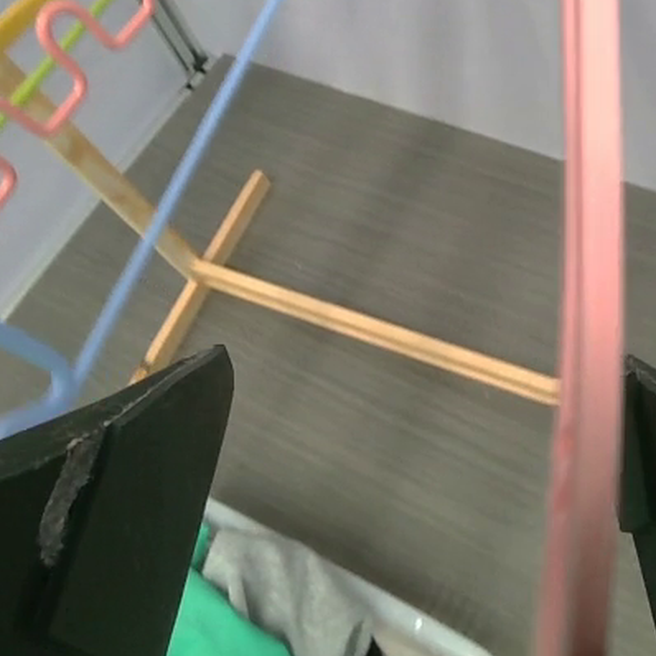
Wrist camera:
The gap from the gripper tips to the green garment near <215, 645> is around 32.9 centimeters.
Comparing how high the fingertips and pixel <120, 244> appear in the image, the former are lower.
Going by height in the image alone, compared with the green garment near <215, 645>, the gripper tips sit higher.
